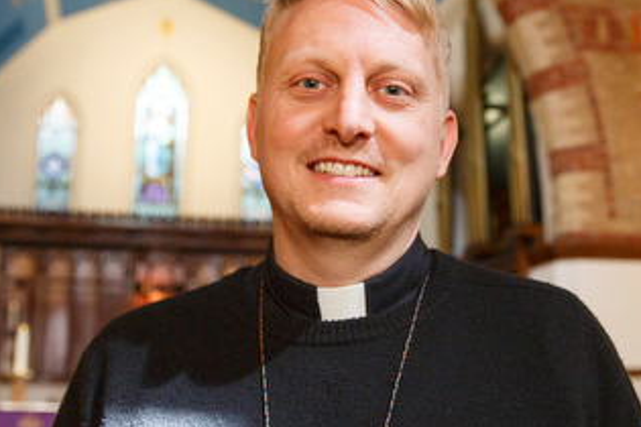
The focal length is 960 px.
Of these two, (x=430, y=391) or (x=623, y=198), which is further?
(x=623, y=198)

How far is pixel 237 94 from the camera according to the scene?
15.9 meters

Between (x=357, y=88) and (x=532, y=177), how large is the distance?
28.8 ft

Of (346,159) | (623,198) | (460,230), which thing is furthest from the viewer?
(460,230)

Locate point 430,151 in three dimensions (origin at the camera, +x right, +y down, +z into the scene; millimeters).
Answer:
(138, -78, 1187)

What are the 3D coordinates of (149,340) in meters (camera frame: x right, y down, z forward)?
(-0.22, 0.16, 1.23)

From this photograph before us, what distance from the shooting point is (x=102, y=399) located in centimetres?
119

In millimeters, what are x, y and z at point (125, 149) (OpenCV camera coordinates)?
(-3139, -1041, 15490)

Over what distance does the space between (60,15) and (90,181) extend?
2.75 metres

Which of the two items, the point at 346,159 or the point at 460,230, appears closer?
the point at 346,159

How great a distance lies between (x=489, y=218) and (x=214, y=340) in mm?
9265

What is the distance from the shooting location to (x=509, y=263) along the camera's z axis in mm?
8277

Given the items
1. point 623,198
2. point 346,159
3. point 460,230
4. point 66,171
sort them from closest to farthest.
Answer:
point 346,159, point 623,198, point 460,230, point 66,171

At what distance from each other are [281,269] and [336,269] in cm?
8

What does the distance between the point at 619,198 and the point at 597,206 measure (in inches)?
8.2

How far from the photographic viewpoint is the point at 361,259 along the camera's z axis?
1.18m

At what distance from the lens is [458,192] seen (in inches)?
458

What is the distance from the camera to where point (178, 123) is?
15.8 metres

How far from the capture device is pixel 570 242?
7.21 meters

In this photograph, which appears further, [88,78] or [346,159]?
[88,78]

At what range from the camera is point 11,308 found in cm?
1112

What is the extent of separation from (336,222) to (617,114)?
22.4 feet

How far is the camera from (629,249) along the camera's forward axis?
23.7 feet
